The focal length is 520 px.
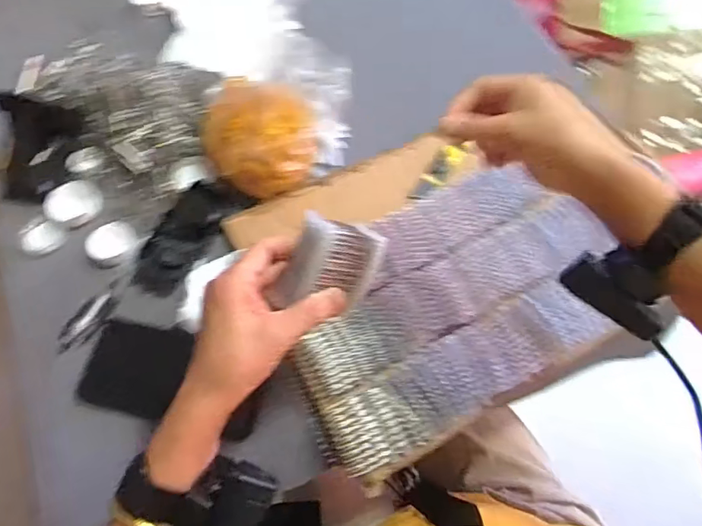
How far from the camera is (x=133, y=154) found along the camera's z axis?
544mm

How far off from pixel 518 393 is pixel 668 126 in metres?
0.63

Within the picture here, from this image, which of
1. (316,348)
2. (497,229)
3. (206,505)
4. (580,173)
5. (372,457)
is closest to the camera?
(206,505)

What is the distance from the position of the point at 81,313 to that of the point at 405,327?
311 mm

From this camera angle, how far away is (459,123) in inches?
15.34

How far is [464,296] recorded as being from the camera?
1.629 feet

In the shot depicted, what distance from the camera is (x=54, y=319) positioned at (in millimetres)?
499

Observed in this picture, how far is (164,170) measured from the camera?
21.82 inches

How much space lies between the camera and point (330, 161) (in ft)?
1.88

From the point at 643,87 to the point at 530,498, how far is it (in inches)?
27.76

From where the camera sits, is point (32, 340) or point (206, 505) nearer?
point (206, 505)

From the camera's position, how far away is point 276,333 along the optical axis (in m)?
0.32

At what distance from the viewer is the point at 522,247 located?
20.60 inches

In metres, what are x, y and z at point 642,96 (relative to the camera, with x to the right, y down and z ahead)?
(0.495, -0.283, 0.885)

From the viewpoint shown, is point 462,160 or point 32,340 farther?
point 462,160

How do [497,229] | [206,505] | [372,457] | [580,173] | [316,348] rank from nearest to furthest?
[206,505] → [580,173] → [372,457] → [316,348] → [497,229]

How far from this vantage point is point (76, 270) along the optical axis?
52.6 cm

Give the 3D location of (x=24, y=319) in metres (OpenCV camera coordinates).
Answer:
(-0.318, 0.055, 0.495)

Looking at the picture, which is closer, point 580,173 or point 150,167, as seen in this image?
point 580,173

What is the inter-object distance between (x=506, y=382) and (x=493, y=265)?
114mm

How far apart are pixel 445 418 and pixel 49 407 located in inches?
13.62

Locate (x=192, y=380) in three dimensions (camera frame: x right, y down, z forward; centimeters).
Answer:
(-9.7, 7.2, 31.2)

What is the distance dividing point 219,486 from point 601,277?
28.6 centimetres
